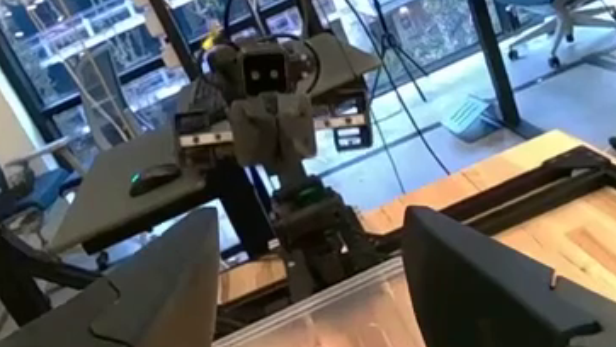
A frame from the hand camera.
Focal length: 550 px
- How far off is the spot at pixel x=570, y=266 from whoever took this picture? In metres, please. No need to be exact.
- Roughly 0.63 metres.
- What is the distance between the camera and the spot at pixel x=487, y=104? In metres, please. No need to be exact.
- Roughly 2.98 metres.
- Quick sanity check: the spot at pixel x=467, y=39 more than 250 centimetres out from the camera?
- Yes
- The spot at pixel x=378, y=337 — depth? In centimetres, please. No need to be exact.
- Estimated at 63 centimetres.
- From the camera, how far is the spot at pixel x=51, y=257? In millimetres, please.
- Close to 664 millimetres.
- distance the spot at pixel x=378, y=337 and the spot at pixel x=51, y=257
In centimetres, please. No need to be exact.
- Close to 40 centimetres.
